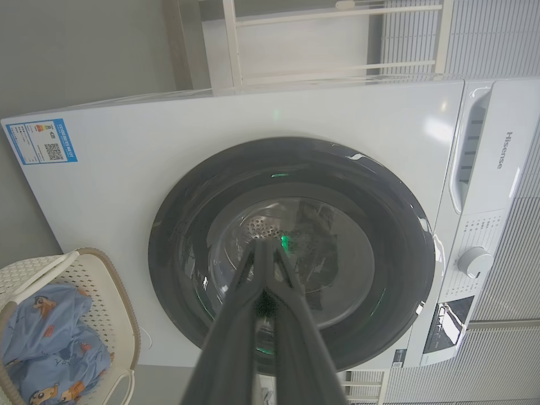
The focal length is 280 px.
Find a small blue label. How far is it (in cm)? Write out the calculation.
Pixel: (40, 136)
Edges: (39, 121), (43, 163)
Size in the image = √((43 - 39)² + (163 - 121)²) = 42 px
True size ≈ 6.6 cm
Depth = focal length · true size / size in the image = 280 · 6.6 / 42 = 44.0 cm
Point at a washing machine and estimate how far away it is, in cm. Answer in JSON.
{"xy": [360, 169], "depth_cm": 38.6}
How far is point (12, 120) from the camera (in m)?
0.41
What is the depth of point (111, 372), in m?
0.53
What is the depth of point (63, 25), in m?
0.56
